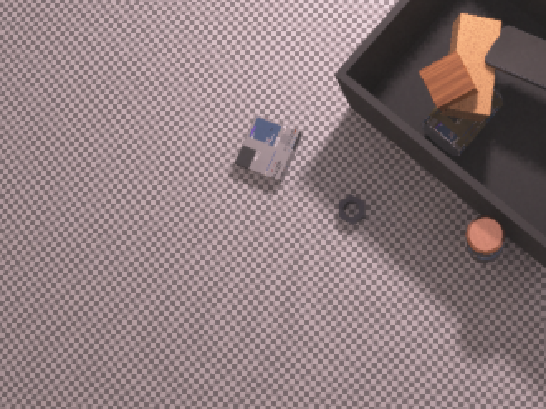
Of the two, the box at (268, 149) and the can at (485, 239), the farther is the box.
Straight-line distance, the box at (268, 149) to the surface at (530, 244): 0.43 m.
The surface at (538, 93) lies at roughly 1.40 m from the camera.
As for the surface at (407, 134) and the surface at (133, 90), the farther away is the surface at (133, 90).
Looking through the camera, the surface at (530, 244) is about 1.27 m away.
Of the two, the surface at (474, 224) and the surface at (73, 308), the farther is the surface at (73, 308).
